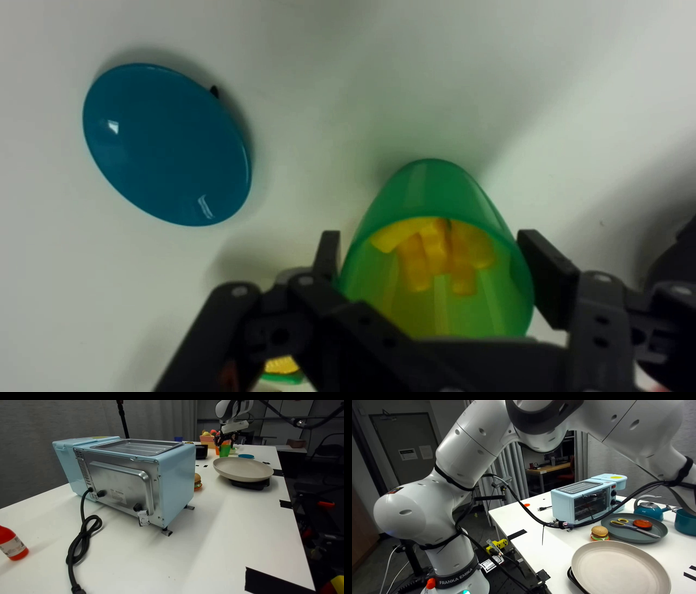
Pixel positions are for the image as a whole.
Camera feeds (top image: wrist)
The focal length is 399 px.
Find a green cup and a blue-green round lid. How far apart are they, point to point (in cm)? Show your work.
Green cup: at (435, 187), depth ≈ 16.2 cm
Blue-green round lid: at (165, 143), depth ≈ 21.7 cm
Difference in the image plane ≈ 13.7 cm
Depth difference = 21.7 - 16.2 = 5.5 cm
Straight-line distance = √(difference in the image plane² + depth difference²) = √(13.7² + 5.5²) = 14.8 cm
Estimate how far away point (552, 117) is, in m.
0.182
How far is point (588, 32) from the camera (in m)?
0.162
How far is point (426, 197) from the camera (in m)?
0.152
